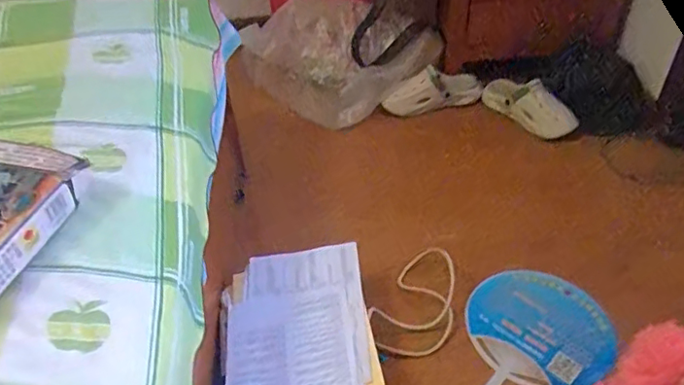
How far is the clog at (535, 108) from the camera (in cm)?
155.9
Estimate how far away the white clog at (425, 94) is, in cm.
165.3
